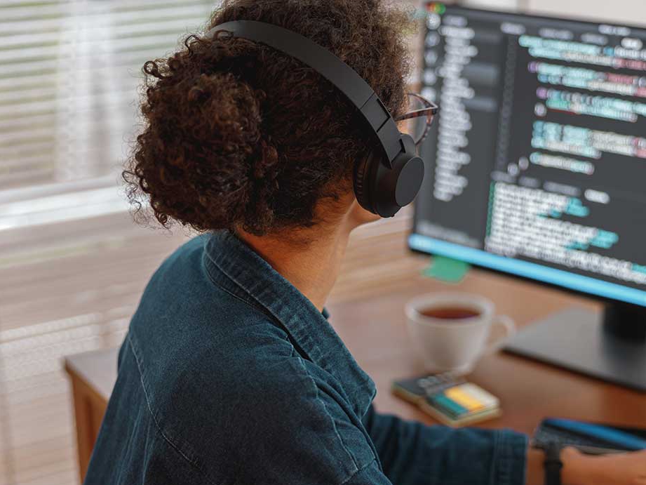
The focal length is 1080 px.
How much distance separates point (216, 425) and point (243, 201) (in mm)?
181

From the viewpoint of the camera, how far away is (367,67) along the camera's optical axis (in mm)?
904

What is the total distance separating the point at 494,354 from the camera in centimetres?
154

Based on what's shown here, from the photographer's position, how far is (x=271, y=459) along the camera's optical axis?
82 centimetres

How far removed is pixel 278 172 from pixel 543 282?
708mm

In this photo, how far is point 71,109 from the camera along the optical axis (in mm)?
1868

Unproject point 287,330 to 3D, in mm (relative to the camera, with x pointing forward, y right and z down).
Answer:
(927, -30, 76)

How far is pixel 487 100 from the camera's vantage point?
150cm

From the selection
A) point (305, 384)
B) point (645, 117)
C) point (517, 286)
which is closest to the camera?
point (305, 384)

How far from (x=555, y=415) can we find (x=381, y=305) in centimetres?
44

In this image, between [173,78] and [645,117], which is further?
[645,117]

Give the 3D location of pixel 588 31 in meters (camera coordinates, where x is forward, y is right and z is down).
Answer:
(1.39, 0.35, -0.28)

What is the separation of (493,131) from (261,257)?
64 cm

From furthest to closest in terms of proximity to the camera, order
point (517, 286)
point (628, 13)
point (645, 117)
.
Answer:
point (628, 13), point (517, 286), point (645, 117)

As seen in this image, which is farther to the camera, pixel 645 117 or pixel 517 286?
pixel 517 286

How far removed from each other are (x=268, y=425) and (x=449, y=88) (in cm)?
82

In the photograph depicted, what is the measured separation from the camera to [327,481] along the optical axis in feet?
2.69

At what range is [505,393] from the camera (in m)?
1.42

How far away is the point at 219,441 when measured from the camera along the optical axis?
0.84 m

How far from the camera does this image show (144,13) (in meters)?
1.89

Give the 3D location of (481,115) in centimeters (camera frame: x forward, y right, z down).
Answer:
(151, 22, -18)

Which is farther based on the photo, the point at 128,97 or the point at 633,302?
the point at 128,97

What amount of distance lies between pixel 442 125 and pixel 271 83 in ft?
2.31
